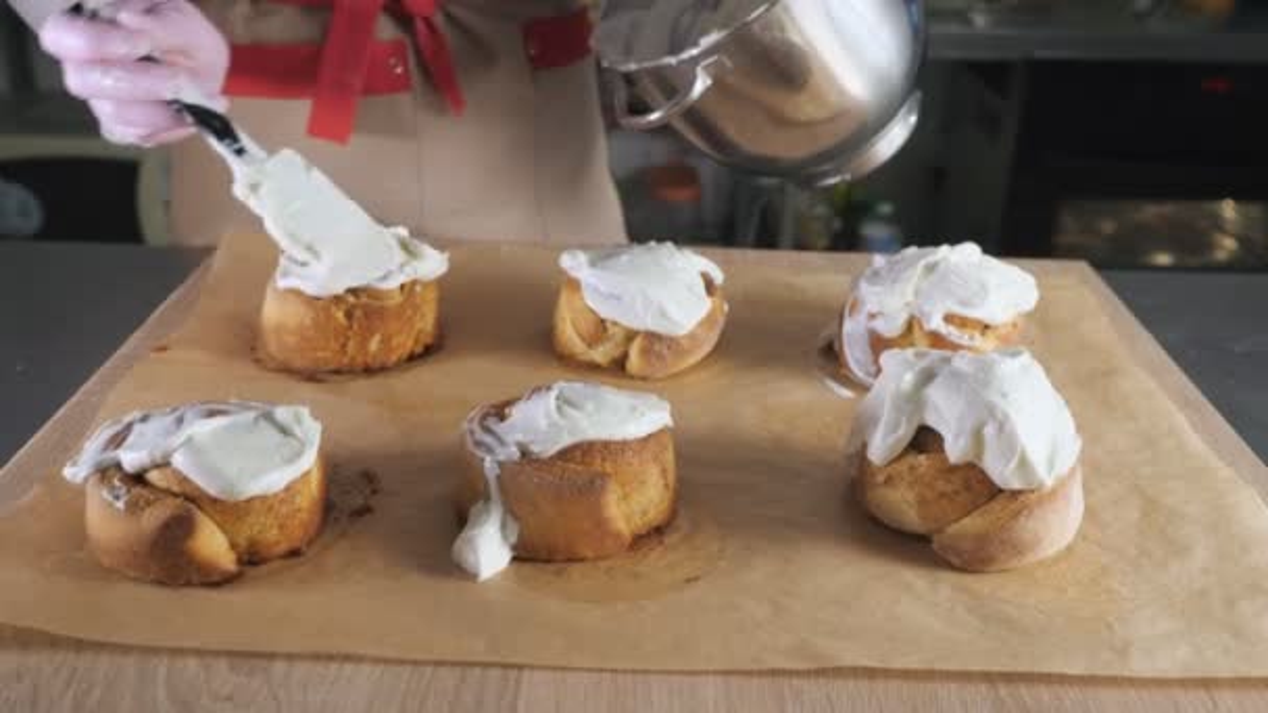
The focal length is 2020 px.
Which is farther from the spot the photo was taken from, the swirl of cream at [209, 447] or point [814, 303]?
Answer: Point [814, 303] is deeper.
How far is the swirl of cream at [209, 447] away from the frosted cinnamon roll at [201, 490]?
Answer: Roughly 1.7 cm.
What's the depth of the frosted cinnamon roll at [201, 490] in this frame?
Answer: It's about 74.8 cm away.
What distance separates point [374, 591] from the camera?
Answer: Close to 74.4 cm.
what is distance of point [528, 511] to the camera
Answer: 76.9 cm, roughly.
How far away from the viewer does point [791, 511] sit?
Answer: 80.8 cm.
